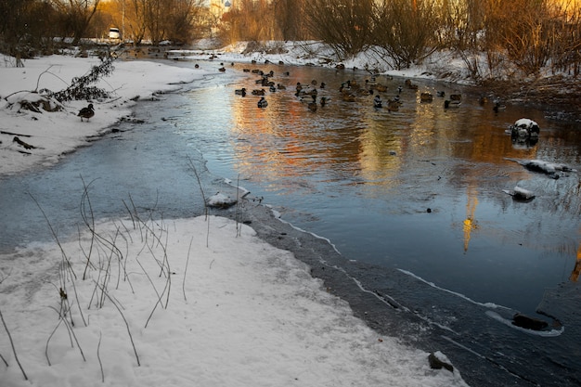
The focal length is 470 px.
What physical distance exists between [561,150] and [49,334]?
996 cm

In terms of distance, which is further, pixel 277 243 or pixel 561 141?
pixel 561 141

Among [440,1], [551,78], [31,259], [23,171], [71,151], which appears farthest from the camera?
[440,1]

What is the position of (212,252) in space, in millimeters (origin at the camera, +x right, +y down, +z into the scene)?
(-798, 604, 4734)

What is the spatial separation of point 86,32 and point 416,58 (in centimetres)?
3097

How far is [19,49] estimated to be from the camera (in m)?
20.3

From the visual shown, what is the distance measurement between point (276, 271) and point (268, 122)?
823 centimetres

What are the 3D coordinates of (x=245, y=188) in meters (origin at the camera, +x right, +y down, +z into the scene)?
(-0.68, -0.07, 7.01)

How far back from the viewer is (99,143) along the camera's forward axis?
9.59 metres

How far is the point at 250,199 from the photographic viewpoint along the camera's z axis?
6535 millimetres

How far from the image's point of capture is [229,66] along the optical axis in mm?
32312

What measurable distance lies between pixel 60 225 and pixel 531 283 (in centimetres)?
500

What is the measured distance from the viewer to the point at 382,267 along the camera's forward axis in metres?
4.64

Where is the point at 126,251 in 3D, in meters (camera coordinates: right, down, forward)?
(-1.60, 0.56, 4.55)

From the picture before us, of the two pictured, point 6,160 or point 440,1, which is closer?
point 6,160

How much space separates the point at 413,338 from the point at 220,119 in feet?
33.0

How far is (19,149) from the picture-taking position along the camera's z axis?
27.5 ft

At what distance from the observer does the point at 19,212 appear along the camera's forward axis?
224 inches

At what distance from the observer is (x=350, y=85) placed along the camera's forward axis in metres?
19.9

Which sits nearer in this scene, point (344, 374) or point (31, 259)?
point (344, 374)

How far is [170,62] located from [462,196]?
28.9 m

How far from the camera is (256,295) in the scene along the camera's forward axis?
3945 millimetres

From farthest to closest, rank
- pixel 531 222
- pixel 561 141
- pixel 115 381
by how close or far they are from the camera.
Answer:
pixel 561 141 → pixel 531 222 → pixel 115 381
